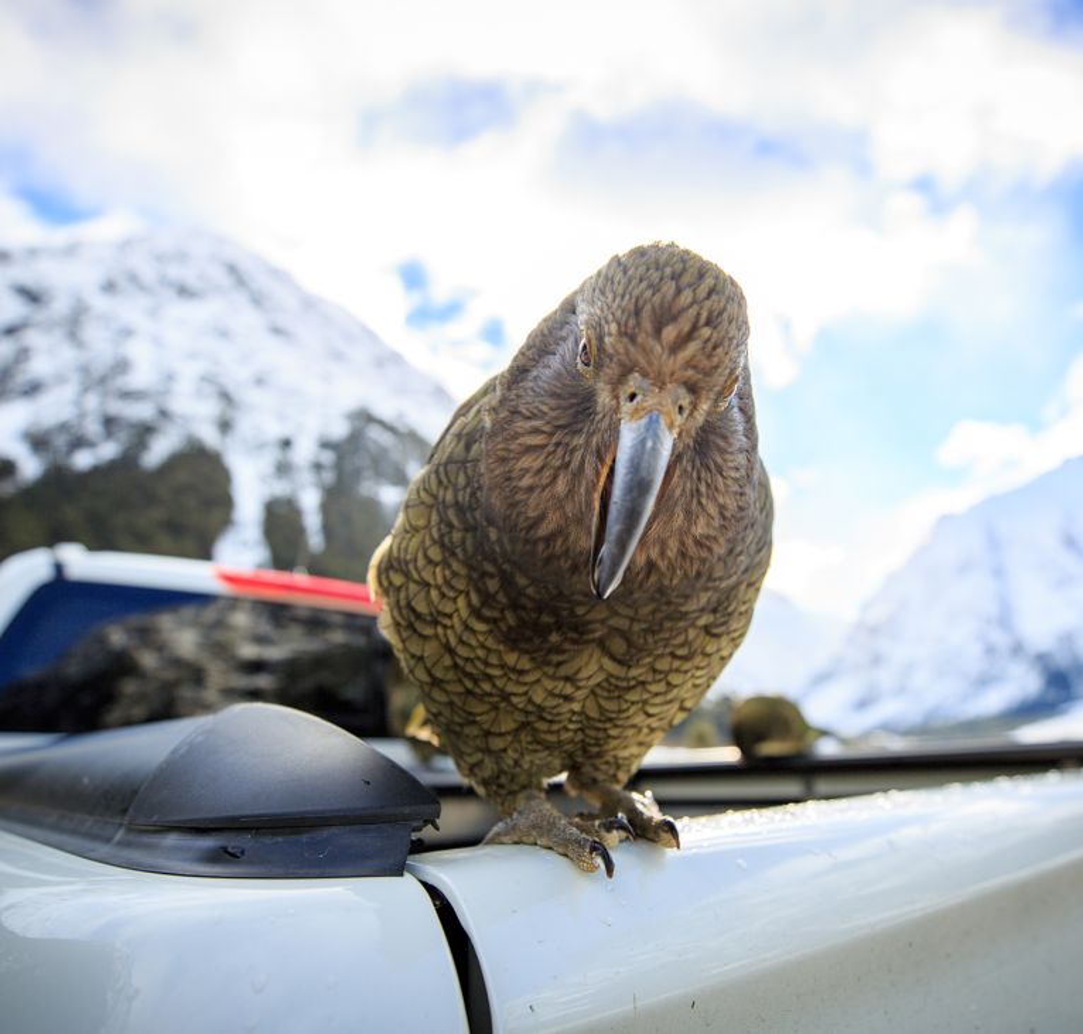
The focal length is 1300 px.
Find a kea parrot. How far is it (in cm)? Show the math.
Pixel: (586, 549)
Edges: (505, 842), (666, 248)
Size in the image = sqrt((666 - 505)**2 + (842 - 248)**2) = 615 px
Actual size ~ 29.0 cm
Depth = focal length * actual size / size in the image = 1300 * 29.0 / 615 = 61.3 cm
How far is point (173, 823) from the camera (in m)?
0.408
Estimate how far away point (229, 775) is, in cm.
41.4
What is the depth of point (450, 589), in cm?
63.4
